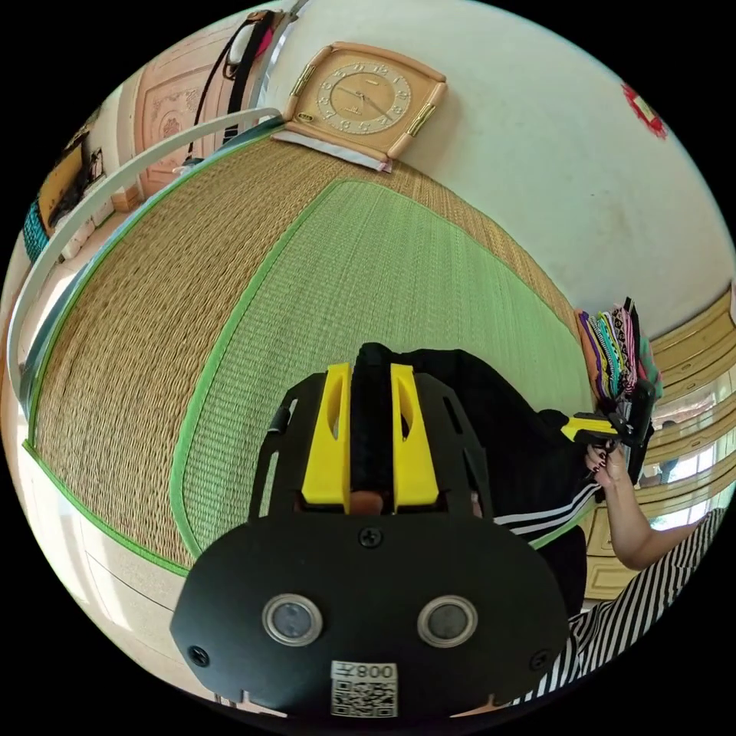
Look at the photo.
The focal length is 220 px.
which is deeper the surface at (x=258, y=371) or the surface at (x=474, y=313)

The surface at (x=474, y=313).

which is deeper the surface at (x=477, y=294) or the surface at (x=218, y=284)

The surface at (x=477, y=294).

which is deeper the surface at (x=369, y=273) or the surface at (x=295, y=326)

The surface at (x=369, y=273).

